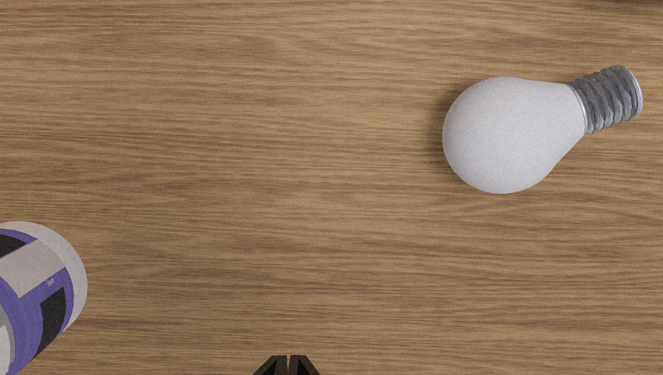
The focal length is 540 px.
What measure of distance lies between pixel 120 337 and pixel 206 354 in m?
0.05

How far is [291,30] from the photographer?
25.8 cm

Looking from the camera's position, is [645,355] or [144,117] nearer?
[144,117]

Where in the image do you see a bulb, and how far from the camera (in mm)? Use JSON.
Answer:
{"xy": [531, 124], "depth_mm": 215}

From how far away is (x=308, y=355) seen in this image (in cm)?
29.1

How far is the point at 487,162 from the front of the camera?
22.1 centimetres

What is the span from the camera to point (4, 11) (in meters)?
0.26

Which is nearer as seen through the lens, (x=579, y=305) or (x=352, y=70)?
(x=352, y=70)

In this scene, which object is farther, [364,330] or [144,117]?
[364,330]

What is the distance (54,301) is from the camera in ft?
0.82

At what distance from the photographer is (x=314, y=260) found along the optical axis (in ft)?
0.92

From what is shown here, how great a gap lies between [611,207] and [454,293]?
9.1 cm

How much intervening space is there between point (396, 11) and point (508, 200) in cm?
11.0

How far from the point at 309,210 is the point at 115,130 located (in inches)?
4.12

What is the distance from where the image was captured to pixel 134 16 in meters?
0.26

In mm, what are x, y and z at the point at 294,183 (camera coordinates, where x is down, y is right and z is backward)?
(-2, -19, -272)

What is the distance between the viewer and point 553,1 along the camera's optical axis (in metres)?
0.25

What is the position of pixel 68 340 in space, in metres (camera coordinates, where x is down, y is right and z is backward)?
(0.083, -0.142, -0.290)
